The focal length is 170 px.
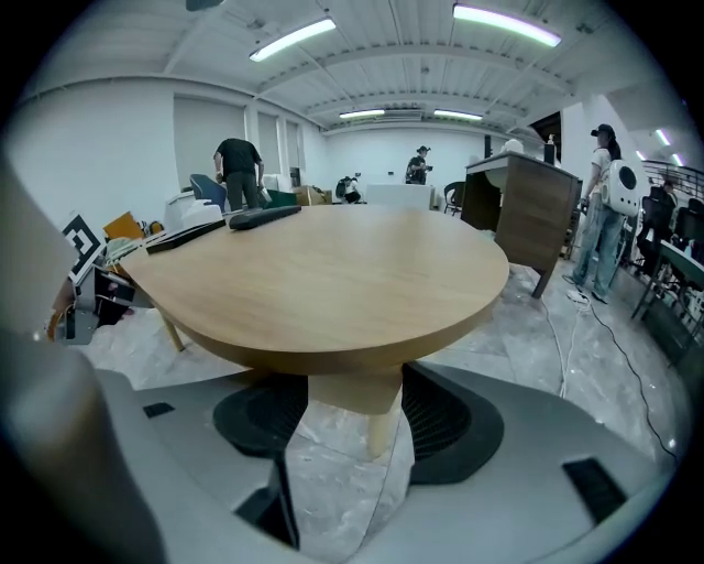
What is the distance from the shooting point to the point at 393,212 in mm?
249

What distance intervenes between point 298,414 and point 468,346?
669 millimetres

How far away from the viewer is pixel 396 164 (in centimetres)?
435.3

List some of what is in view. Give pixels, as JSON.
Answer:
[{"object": "wooden table leg", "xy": [381, 424]}]

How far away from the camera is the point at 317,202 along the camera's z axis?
4.07 m

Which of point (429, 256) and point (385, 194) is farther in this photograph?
point (385, 194)

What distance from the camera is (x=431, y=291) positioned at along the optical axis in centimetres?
7.4

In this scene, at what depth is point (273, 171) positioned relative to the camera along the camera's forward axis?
10.956 ft

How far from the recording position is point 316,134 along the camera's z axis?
13.774ft

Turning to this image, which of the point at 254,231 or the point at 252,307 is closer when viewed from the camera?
the point at 252,307

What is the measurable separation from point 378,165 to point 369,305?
5797mm

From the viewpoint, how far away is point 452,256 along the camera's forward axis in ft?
0.39

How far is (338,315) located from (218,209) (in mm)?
541

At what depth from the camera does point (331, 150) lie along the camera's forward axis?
4750 mm

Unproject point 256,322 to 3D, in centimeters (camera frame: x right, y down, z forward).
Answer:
(-3.9, 1.8, 6.1)

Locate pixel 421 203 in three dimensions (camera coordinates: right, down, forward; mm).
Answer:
(804, -860, 1689)

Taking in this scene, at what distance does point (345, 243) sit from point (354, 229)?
0.02m

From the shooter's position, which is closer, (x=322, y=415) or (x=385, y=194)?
(x=322, y=415)
